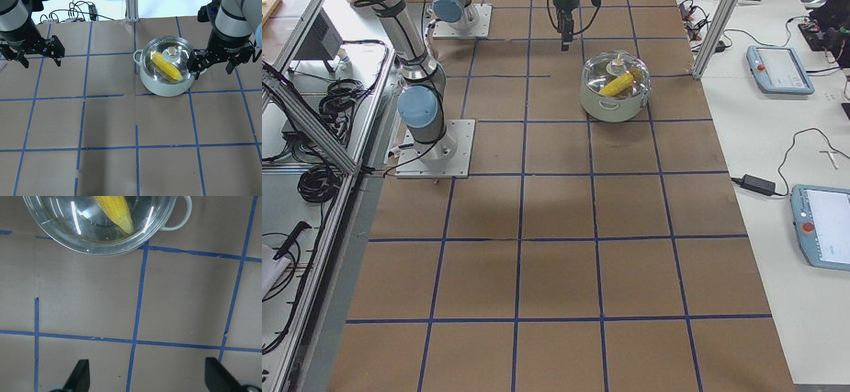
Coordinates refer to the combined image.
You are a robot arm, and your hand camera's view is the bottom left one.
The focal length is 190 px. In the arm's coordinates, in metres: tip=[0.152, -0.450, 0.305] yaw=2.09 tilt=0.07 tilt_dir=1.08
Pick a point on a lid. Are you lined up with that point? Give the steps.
Lid: pixel (61, 224)
Going straight down, the gripper lands at: (132, 298)
Gap right in the picture ≈ -0.129 m
Gap up in the picture ≈ 0.158 m
Picture right, in the arm's axes = (cos(yaw), sin(yaw)) = (cos(2.09), sin(2.09)) = (-0.496, 0.868)
Picture up, in the arm's axes = (-sin(yaw), cos(yaw)) = (-0.868, -0.496)
Move = gap right * picture right + gap up * picture up = -0.129 * (-0.496, 0.868) + 0.158 * (-0.868, -0.496) = (-0.073, -0.190) m
Target = tip + move = (0.152, -0.450) + (-0.073, -0.190) = (0.079, -0.640) m
Distance to move = sqrt((-0.073)^2 + (-0.190)^2) = 0.204 m
Lined up (within 0.02 m)? 0.204 >= 0.02, so no
